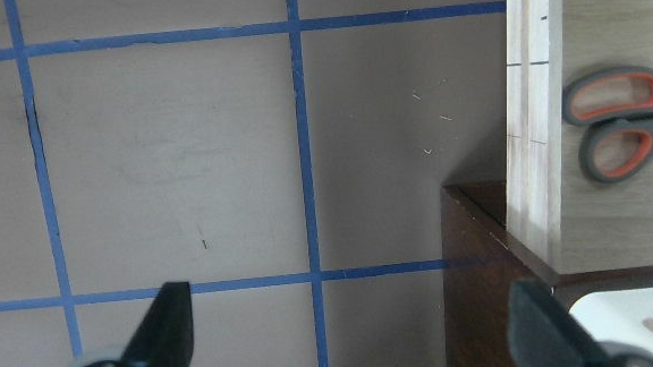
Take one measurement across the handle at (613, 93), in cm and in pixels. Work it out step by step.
Physical span: about 3.3 cm
Edges: (610, 68), (617, 117)
Apparent span = sqrt((617 - 610)^2 + (117 - 68)^2) = 49 px
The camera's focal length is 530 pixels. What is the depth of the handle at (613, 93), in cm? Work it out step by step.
Depth = focal length * physical span / apparent span = 530 * 3.3 / 49 = 35.7 cm
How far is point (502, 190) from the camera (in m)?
0.46
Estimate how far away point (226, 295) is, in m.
0.51
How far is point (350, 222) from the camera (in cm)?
49.7
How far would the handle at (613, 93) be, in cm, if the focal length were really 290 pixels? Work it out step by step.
Depth = focal length * physical span / apparent span = 290 * 3.3 / 49 = 19.5 cm
